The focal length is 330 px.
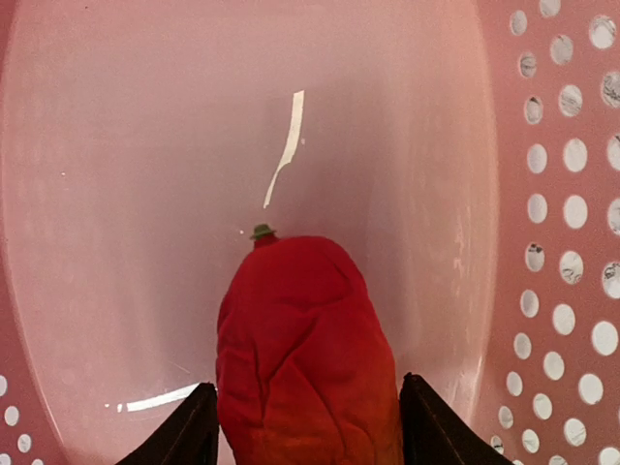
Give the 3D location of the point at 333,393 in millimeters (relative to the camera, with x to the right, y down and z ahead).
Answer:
(7, 38, 71)

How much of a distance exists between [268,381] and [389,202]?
0.209ft

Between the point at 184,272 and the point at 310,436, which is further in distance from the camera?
the point at 184,272

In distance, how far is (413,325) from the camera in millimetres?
108

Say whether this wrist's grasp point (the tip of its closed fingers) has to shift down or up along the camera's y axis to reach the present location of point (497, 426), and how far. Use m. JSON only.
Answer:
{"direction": "down", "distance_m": 0.022}

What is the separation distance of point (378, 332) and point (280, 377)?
28 mm

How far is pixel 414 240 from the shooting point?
104 mm

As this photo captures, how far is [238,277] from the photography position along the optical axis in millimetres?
89

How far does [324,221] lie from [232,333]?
44 millimetres

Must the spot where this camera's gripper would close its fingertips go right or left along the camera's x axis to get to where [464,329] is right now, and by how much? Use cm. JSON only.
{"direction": "right", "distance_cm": 5.8}

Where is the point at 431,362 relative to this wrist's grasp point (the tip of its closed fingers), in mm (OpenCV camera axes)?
(46, -3, 16)

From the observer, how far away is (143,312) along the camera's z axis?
0.104m

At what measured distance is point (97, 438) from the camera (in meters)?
0.109

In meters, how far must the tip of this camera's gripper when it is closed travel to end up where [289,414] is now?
0.027

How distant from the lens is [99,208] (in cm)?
9.9

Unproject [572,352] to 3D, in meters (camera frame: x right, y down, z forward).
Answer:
(0.074, 0.033, 0.067)

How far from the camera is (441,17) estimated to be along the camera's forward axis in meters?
0.095

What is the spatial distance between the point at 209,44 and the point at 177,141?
34 mm

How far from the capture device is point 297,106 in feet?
0.322

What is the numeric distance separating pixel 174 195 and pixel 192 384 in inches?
2.63

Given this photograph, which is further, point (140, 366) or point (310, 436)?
point (140, 366)

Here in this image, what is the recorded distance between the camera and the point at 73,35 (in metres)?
0.091

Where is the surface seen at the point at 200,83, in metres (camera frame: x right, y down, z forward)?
(-0.032, -0.046, 0.096)

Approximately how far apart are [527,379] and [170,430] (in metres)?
0.106
